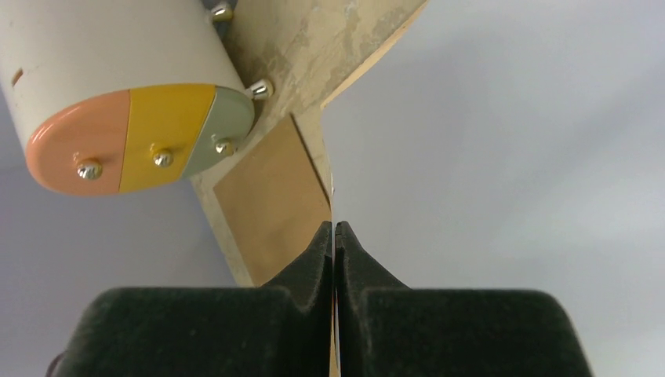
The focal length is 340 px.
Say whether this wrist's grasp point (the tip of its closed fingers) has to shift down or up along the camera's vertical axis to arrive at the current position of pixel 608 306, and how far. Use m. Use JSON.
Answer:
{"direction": "down", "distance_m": 0.063}

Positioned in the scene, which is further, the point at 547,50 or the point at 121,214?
the point at 121,214

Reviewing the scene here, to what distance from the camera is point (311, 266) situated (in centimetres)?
9.3

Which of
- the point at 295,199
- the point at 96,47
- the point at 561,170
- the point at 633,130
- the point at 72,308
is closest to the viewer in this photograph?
the point at 633,130

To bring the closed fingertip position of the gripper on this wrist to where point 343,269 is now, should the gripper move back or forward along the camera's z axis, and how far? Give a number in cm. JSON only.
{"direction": "back", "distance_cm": 5.9}

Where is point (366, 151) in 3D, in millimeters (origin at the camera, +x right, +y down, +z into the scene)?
(29, -45, 356)

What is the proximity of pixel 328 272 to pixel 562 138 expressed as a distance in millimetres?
214

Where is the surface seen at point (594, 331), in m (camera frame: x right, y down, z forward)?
(0.187, 0.100, 0.246)

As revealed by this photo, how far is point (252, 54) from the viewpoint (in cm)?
44.6

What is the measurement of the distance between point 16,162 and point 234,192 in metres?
0.37

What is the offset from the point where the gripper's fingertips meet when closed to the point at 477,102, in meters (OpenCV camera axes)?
(0.108, -0.086, 0.112)

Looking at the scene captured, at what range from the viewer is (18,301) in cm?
54.5

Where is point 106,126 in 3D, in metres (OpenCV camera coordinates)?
(-0.216, -0.063, 0.313)

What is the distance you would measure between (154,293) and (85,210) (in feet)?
2.50

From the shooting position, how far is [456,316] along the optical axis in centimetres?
3.2

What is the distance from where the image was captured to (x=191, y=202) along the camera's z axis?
75.7 centimetres

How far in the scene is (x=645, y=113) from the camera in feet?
0.64

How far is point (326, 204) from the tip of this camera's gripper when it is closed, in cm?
27.4

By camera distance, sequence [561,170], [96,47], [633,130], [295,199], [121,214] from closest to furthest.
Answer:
[633,130]
[561,170]
[96,47]
[295,199]
[121,214]

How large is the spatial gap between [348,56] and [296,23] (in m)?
0.09

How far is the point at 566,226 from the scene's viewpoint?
0.24 meters

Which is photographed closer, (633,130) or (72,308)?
(633,130)

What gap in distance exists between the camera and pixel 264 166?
19.62 inches

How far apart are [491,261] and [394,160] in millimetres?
126

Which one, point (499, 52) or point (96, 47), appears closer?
point (499, 52)

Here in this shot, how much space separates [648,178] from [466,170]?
0.376 ft

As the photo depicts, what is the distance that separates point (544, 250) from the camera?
0.837ft
